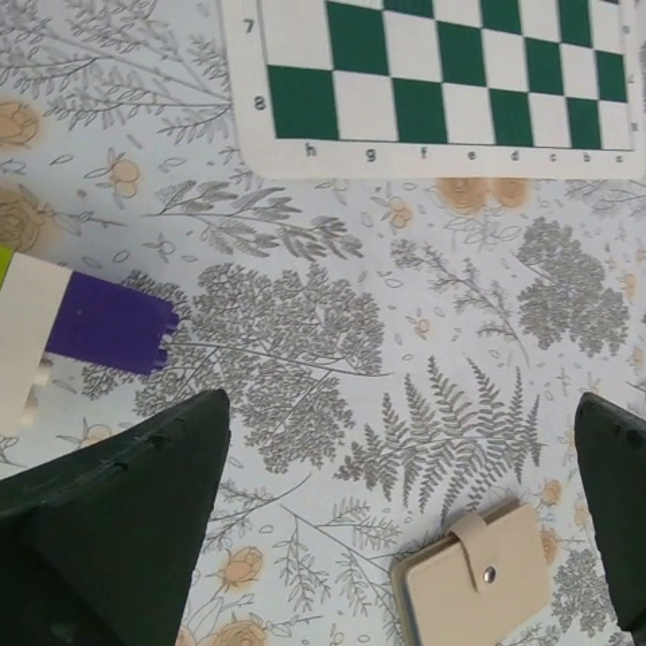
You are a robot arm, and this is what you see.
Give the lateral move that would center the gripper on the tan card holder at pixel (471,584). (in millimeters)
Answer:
right 42 mm
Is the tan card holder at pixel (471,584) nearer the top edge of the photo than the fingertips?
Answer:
no
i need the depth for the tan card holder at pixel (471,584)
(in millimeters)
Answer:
about 346 mm
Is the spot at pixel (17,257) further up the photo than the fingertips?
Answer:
yes
